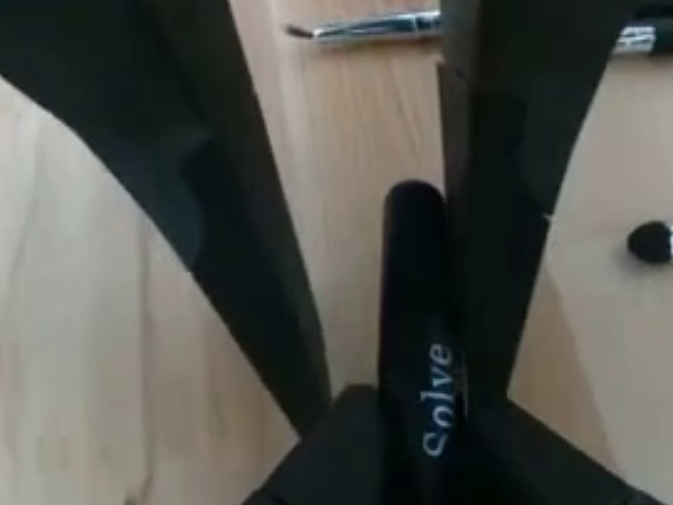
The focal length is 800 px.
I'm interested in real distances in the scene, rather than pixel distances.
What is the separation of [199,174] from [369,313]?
0.058 metres

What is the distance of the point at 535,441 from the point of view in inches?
3.41

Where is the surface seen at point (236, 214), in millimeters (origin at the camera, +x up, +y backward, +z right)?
(5, -102, -13)

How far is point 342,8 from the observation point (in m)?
0.196

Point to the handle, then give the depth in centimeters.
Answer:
[429, 412], 9.8 centimeters

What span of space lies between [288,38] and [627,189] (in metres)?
0.087

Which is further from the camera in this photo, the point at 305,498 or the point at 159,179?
the point at 159,179

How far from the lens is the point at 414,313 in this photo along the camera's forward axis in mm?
109

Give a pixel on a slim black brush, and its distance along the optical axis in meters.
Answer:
(414, 295), 0.111 meters

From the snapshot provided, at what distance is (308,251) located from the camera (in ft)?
0.517

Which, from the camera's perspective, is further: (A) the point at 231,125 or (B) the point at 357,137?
(B) the point at 357,137

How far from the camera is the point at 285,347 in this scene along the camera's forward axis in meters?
0.113

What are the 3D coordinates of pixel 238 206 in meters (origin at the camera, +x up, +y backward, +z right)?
(0.006, -0.102, -0.012)

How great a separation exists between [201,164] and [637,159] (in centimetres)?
9.9

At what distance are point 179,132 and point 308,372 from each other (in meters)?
0.039

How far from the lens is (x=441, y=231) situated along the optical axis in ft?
0.391

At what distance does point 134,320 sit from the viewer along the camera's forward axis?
0.154 meters

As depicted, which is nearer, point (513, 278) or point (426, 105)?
point (513, 278)

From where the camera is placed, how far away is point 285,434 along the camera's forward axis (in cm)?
13.7
